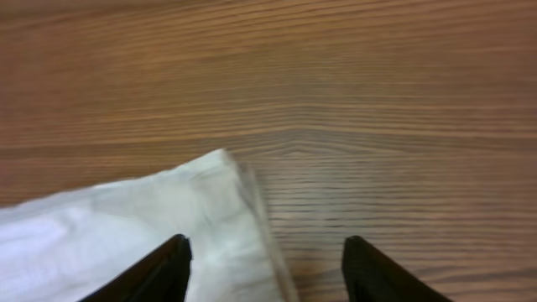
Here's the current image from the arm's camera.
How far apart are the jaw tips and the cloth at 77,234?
approximately 18.7 centimeters
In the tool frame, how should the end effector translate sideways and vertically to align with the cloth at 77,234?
14.6 centimeters left / 7.5 centimeters down
